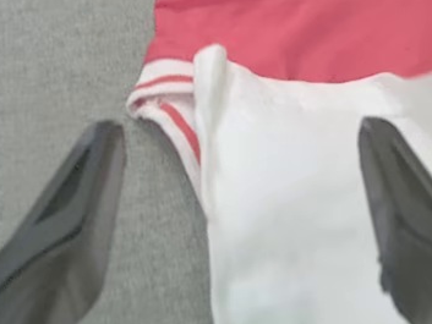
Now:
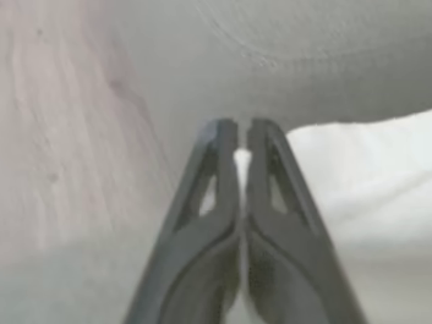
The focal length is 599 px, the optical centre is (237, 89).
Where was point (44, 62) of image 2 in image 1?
out of view
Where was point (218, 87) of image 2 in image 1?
out of view
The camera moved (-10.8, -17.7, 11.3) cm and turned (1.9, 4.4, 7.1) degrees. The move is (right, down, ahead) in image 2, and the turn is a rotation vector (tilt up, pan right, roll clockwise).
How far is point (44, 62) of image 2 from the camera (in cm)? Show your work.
In image 1: out of view, so can't triangulate
Depth ≈ 96.7 cm
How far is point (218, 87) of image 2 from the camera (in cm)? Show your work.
In image 1: out of view, so can't triangulate
Depth ≈ 45.3 cm
